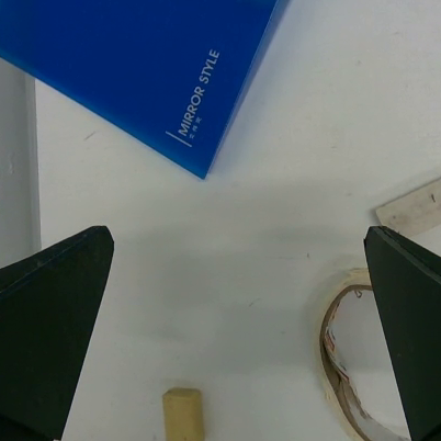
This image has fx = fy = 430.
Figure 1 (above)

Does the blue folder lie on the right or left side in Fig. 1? left
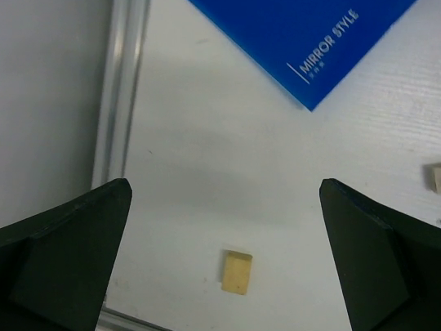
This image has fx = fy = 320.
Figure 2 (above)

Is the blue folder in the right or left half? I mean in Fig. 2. right
